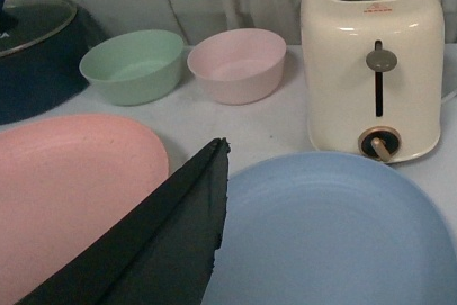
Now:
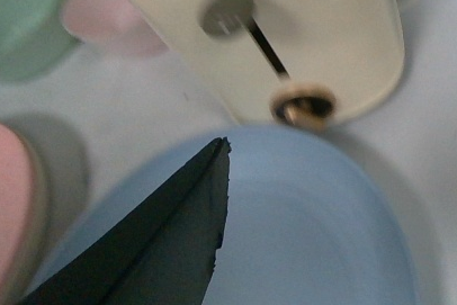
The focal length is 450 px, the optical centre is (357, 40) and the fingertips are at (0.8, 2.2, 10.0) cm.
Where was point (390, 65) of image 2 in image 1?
[434, 133]
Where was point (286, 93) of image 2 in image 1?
[375, 128]
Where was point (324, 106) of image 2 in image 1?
[393, 146]
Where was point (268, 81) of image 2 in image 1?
[369, 116]
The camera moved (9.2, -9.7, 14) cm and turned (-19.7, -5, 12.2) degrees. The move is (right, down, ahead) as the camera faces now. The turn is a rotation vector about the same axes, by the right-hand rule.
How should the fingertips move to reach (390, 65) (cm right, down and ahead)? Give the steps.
In image 1: (434, 133)
Lens distortion: small
Without the rotation = (434, 133) rotated by (19.7, 5, -12.2) degrees = (476, -45)
Disparity in y = -45 - 65 = -110 px
Pixels from centre = -45 - 40 = -85 px
Depth = (focal length · move down - pixels from centre · move ahead) / disparity = (450 · (-9.7) - (-85) · 14) / (-110) = (-4365 - (-1190)) / (-110) = -3175 / (-110) = 28.9 cm
Right of the camera = (x - centre x) · depth / focal length = (390 - 357) · 28.9 / 450 = 2.1 cm
Down from the camera = (y - centre y) · depth / focal length = (65 - 40) · 28.9 / 450 = 1.6 cm
Offset = (right, down, depth) - fingertips = (2.1, 1.6, 28.9) - (0.8, 2.2, 10.0) = (1.3, -0.6, 18.9) cm
Between the fingers? no
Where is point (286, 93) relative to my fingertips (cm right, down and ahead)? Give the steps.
In image 1: (375, 128)
Lens distortion: small
Without the rotation = (375, 128) rotated by (19.7, 5, -12.2) degrees = (416, -37)
Disparity in x = 416 - 286 = 130 px
Pixels from centre = 416 - 357 = 59 px
Depth = (focal length · move right - pixels from centre · move ahead) / disparity = (450 · 9.2 - 59 · 14) / 130 = (4140 - 826) / 130 = 3314 / 130 = 25.5 cm
Right of the camera = (x - centre x) · depth / focal length = (286 - 357) · 25.5 / 450 = -4.0 cm
Down from the camera = (y - centre y) · depth / focal length = (93 - 40) · 25.5 / 450 = 3.0 cm
Offset = (right, down, depth) - fingertips = (-4.0, 3.0, 25.5) - (0.8, 2.2, 10.0) = (-4.8, 0.8, 15.5) cm
Between the fingers? no
